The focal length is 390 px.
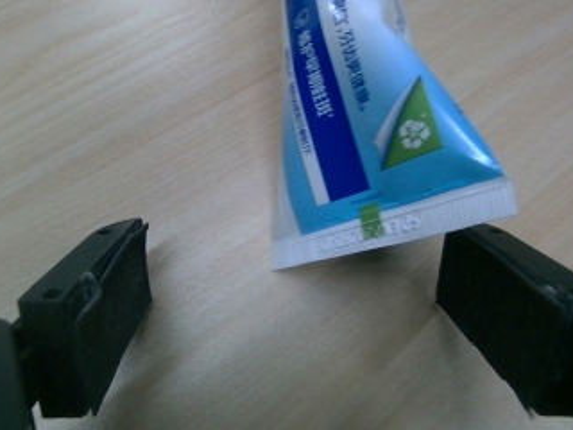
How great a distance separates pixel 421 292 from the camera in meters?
0.119

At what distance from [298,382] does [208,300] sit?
3.3 centimetres

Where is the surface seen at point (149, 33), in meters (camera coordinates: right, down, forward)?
(-0.050, -0.067, 0.139)

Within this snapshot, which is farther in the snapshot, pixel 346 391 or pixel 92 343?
pixel 346 391

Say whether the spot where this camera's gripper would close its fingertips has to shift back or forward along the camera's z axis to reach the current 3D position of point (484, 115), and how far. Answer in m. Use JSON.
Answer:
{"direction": "forward", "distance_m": 0.027}

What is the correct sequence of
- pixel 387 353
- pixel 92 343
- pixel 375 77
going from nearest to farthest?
pixel 92 343
pixel 375 77
pixel 387 353

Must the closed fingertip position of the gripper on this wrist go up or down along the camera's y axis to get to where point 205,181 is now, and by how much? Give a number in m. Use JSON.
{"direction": "up", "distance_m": 0.018}

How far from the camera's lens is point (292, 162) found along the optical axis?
107 mm

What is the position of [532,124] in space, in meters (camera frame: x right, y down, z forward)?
(0.085, -0.031, 0.141)

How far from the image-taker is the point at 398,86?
0.288 feet

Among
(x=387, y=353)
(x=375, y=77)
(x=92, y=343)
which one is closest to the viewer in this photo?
(x=92, y=343)

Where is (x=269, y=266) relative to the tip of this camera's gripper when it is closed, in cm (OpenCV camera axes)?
(-0.6, 0.8, 0.1)

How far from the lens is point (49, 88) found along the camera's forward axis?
12.6 centimetres

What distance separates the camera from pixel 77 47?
13.3 centimetres

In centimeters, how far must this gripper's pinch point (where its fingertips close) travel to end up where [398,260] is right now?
3.5

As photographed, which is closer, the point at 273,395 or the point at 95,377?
the point at 95,377

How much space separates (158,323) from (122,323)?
0.030 m

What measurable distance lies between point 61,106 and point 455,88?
13.7 centimetres

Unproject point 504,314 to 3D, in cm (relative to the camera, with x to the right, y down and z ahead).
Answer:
(4.1, 1.9, 7.7)

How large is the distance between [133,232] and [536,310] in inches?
3.12

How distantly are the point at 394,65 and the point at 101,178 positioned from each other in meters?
0.089

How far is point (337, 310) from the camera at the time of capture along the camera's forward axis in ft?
0.374

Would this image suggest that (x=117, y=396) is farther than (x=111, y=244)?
Yes

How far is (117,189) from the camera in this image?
0.116 m

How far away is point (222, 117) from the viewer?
12.9cm

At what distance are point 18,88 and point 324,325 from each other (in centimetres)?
12.7

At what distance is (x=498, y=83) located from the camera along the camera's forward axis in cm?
14.6
